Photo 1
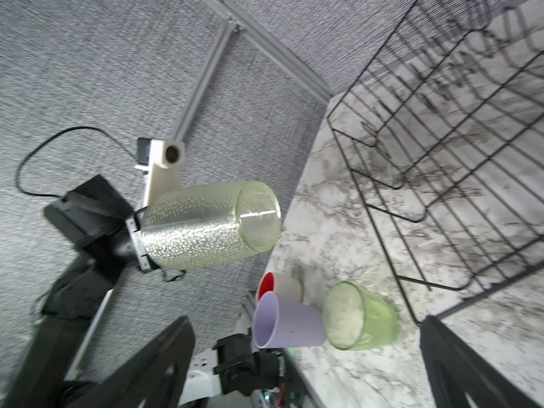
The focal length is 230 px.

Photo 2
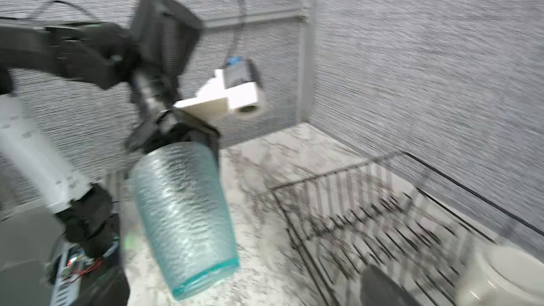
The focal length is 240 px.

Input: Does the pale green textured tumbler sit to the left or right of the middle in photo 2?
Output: Left.
